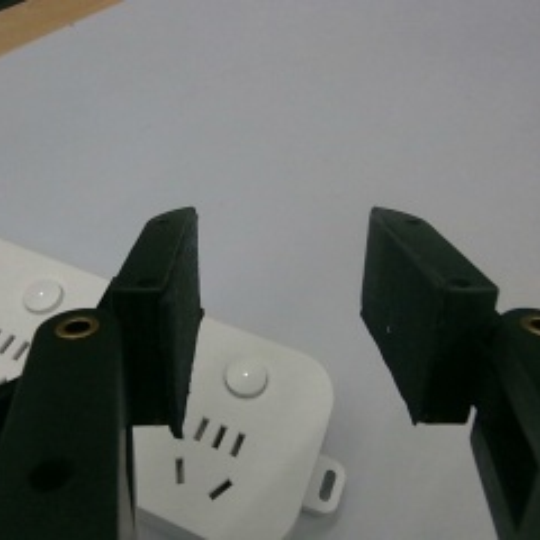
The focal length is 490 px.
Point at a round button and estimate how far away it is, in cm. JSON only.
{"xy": [244, 376], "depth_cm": 17.0}
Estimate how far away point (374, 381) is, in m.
0.201
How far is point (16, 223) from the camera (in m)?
0.251
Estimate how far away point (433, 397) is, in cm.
8.5
